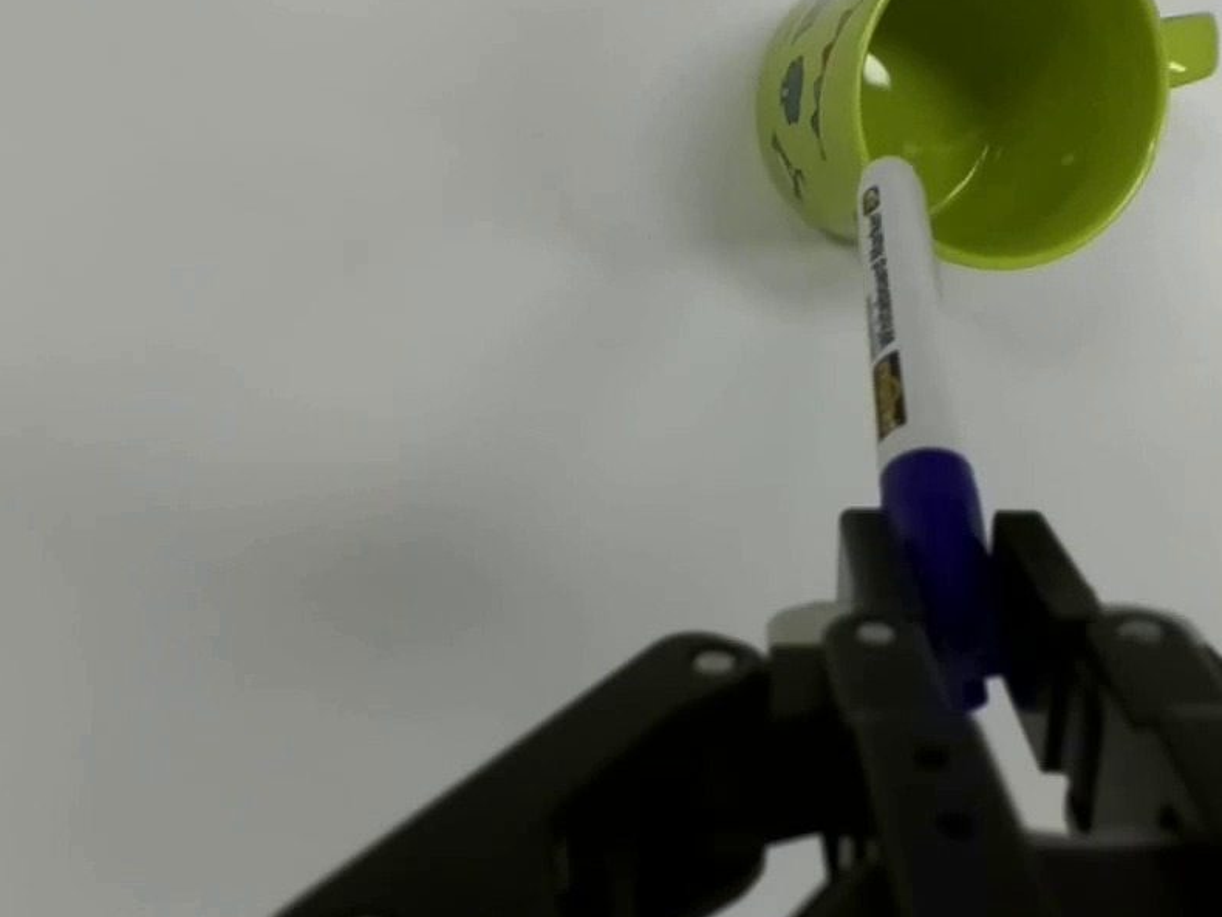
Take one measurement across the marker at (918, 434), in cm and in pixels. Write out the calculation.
Physical size: about 1.3 cm
Edge pixels: (877, 442), (957, 428)
Size in pixels = sqrt((957 - 877)^2 + (442 - 428)^2) = 81 px
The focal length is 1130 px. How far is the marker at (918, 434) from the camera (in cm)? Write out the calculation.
Depth = focal length * physical size / size in pixels = 1130 * 1.3 / 81 = 18.1 cm
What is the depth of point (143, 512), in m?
0.34
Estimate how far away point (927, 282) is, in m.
0.21
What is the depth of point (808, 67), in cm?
29.5
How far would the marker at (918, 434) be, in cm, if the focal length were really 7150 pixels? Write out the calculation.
Depth = focal length * physical size / size in pixels = 7150 * 1.3 / 81 = 114.8 cm
